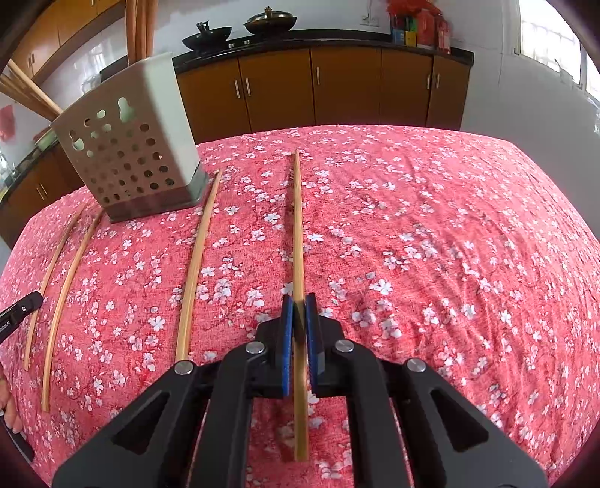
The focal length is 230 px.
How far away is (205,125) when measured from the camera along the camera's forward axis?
43.67 inches

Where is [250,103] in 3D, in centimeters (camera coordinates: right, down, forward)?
(-26.7, -76.3, 106.9)

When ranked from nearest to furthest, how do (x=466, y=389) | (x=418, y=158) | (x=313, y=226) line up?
(x=466, y=389) → (x=313, y=226) → (x=418, y=158)

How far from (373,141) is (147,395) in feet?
1.01

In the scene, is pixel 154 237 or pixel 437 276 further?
pixel 154 237

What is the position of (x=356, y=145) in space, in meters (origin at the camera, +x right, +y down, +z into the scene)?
(0.067, -0.117, 0.252)

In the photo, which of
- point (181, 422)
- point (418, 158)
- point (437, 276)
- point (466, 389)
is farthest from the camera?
point (418, 158)

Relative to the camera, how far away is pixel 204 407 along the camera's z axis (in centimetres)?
6.1

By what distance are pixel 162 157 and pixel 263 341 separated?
0.16m

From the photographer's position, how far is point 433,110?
1188mm

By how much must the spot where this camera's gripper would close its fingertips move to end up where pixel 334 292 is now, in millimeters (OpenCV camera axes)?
(19, -8, 4)

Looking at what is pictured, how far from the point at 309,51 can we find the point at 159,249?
4.072 ft

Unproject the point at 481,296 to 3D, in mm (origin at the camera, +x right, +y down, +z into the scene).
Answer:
(120, 35, 115)

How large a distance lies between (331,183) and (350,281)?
4.00 inches

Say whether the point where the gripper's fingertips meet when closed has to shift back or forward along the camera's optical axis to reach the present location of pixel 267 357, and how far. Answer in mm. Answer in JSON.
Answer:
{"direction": "back", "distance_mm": 53}

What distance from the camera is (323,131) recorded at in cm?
28.1

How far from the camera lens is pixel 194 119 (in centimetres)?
106.3

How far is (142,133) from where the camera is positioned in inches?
5.31

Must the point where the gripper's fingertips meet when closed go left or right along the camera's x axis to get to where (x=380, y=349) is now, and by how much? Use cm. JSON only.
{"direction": "right", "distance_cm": 4.1}

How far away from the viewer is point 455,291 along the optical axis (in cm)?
12.1

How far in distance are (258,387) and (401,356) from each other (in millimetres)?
77

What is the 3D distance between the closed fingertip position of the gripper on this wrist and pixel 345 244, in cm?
5.4

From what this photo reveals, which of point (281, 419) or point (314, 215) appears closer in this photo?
point (281, 419)

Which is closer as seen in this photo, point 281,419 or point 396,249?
point 281,419

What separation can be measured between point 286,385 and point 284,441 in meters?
0.05

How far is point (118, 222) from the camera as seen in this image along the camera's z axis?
0.20m

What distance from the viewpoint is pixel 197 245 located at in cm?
16.0
